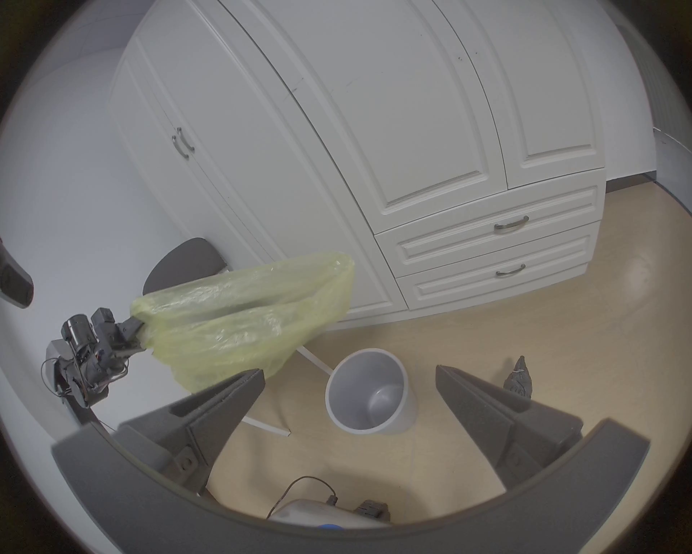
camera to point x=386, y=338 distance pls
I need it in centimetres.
Point x=386, y=338 sits about 79.0 cm away.

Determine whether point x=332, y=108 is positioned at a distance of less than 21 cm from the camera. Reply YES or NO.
NO.

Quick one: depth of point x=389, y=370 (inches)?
I'd say 20.7 in.

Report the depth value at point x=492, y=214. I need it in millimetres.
I'd say 414 mm.

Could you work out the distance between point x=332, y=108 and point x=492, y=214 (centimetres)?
~48.8 cm

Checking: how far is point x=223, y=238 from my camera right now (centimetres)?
Roughly 68.2 cm from the viewpoint.

